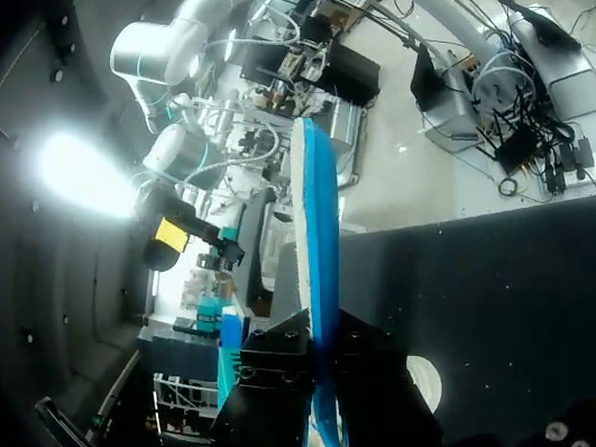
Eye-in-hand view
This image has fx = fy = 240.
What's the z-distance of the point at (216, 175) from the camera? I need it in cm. Around 48.1 centimeters.
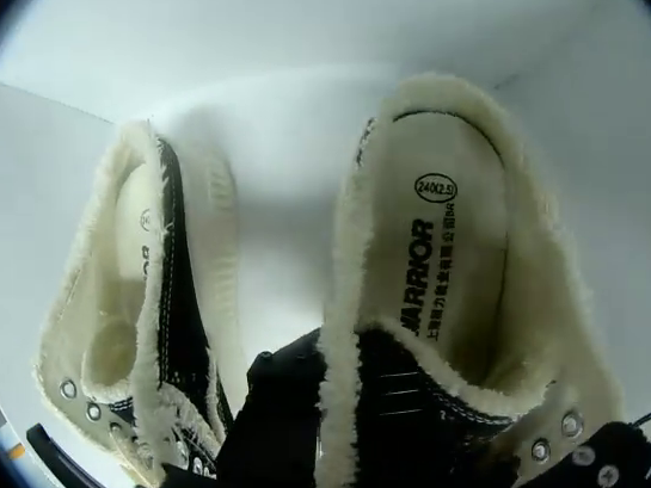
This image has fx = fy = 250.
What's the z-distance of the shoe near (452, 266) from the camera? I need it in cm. Around 10.8 centimeters.
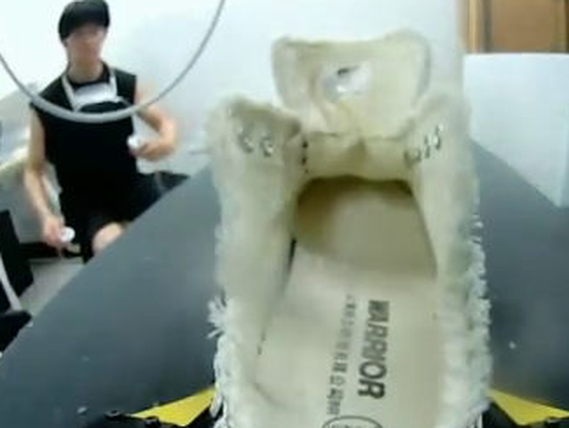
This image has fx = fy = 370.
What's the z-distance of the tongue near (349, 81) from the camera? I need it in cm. Around 19.2 centimeters.
